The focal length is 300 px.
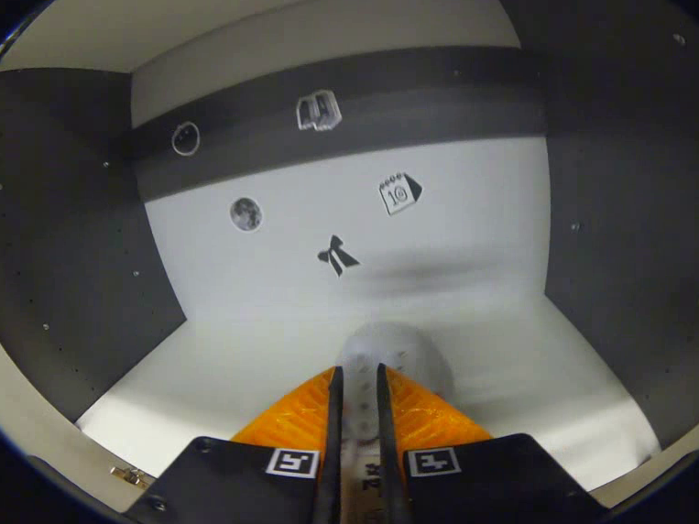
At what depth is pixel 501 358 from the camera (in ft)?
0.747

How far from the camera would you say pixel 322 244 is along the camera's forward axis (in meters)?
0.301

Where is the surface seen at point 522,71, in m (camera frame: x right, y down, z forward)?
(0.169, -0.209, 0.190)

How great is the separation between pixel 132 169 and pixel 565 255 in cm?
51.7

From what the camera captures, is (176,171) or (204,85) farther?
(176,171)

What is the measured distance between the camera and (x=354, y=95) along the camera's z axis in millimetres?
233

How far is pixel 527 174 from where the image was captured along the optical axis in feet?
0.781

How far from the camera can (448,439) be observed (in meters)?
0.075

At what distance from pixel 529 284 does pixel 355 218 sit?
8.31 inches

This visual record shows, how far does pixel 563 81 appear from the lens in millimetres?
145

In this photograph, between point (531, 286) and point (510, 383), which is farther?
point (531, 286)

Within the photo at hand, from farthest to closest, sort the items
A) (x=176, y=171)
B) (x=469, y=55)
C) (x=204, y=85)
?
1. (x=176, y=171)
2. (x=204, y=85)
3. (x=469, y=55)

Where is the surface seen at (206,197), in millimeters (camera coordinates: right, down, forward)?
(-163, -81, 298)

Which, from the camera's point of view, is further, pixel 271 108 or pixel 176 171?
pixel 176 171

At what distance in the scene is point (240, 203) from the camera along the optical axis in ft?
0.970

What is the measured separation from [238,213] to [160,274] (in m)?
0.165

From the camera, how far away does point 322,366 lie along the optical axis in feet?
0.884

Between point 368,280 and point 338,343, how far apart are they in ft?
0.277

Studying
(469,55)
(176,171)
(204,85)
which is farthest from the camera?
(176,171)

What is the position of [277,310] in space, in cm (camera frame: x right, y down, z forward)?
(-8.8, 6.7, 34.6)

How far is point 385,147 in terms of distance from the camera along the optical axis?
251 millimetres

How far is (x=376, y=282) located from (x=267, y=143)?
0.653 feet

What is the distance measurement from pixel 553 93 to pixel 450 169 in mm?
138
